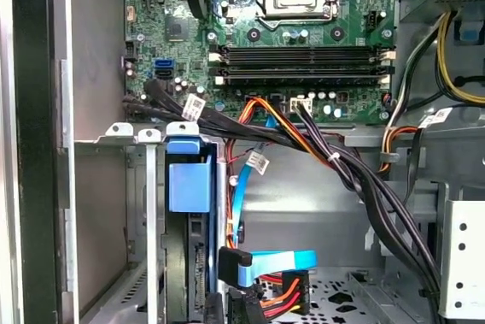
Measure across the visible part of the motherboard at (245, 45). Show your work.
Actual size ≈ 24.1 cm
Opposite edges: (125, 45), (393, 45)
Size in pixels = 393 − 125 = 268 px
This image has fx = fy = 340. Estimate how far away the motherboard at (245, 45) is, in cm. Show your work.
Depth = focal length × actual size ÷ size in pixels = 340 × 24.1 ÷ 268 = 30.6 cm
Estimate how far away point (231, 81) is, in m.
0.296
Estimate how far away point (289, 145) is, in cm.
26.4
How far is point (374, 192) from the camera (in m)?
0.231
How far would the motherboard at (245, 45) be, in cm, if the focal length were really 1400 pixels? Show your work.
Depth = focal length × actual size ÷ size in pixels = 1400 × 24.1 ÷ 268 = 125.9 cm
